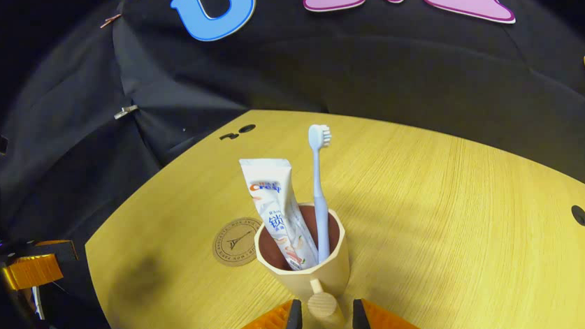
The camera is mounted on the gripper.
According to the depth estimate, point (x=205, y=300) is 228 mm from the camera.
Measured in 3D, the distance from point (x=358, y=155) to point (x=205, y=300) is 365 mm.
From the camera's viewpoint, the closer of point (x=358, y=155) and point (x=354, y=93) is point (x=358, y=155).
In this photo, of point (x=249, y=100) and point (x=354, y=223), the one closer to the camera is point (x=354, y=223).
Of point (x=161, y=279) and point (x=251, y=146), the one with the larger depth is point (x=251, y=146).
